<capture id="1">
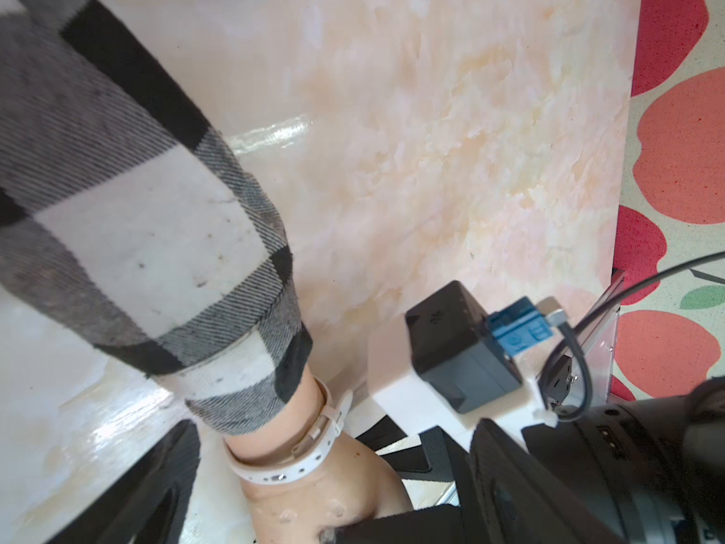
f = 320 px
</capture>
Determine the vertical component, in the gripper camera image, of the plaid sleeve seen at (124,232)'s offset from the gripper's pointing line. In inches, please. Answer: Up 2.3 inches
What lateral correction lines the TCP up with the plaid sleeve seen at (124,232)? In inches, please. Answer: Left 2.0 inches
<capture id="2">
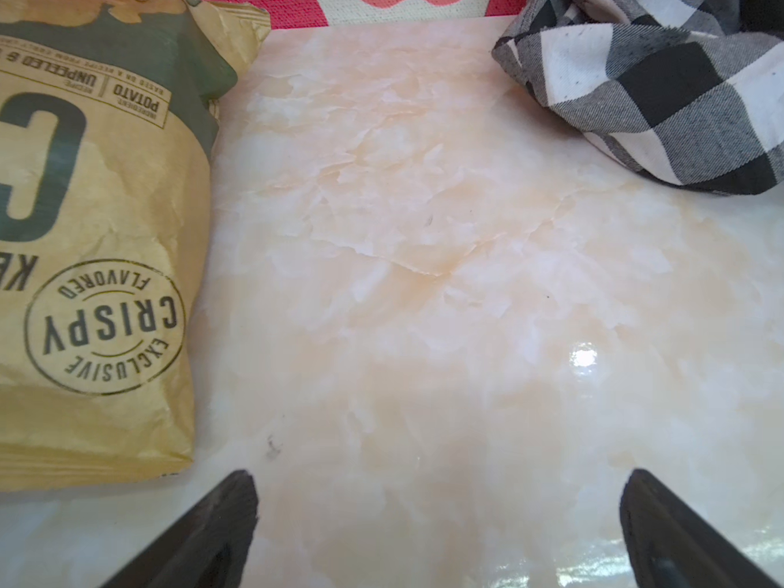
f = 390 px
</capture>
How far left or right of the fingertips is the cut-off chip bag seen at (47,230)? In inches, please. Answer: Left 5.2 inches
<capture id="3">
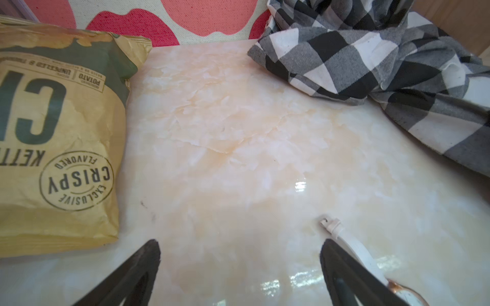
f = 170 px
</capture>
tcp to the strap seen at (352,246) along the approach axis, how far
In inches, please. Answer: 1.2 inches
